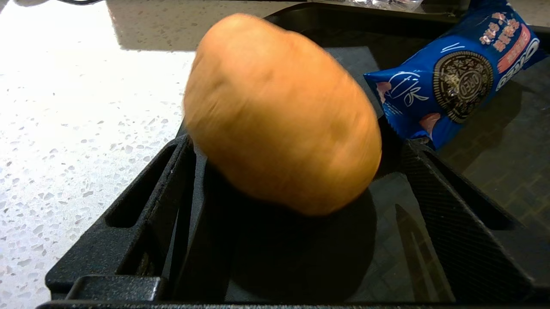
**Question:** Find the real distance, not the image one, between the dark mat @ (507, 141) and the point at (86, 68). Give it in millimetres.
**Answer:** 278

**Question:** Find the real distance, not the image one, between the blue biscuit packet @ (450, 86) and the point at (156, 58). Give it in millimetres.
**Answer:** 188

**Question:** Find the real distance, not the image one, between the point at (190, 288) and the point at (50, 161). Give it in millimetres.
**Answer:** 115

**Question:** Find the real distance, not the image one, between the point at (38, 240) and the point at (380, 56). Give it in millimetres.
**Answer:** 232

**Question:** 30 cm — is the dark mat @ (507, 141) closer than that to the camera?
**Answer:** yes

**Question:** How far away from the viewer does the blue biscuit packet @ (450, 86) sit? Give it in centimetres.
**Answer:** 13.0

